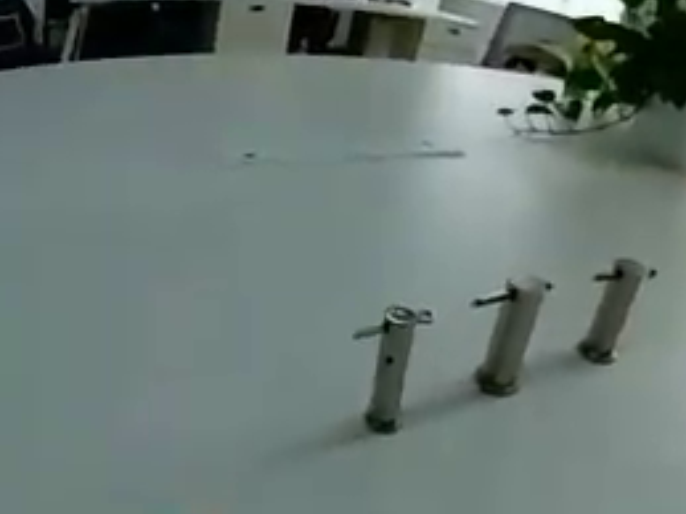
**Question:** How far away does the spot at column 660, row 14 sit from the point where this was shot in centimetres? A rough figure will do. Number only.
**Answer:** 76

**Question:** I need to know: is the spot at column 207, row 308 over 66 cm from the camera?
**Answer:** No.

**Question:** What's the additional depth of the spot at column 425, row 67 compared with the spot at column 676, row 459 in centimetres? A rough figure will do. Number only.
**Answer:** 95

